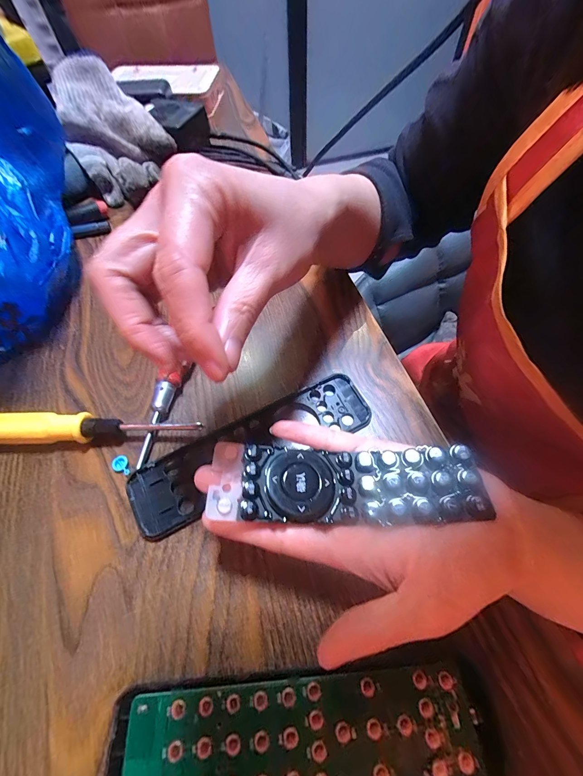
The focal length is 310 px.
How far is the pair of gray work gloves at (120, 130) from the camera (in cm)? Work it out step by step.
Edge pixels: (51, 71), (154, 184)
True size ≈ 17.8 cm
Size in the image = √((154 − 51)² + (184 − 71)²) = 153 px
Distance from the camera = focal length × true size ÷ size in the image = 310 × 17.8 ÷ 153 = 36.1 cm
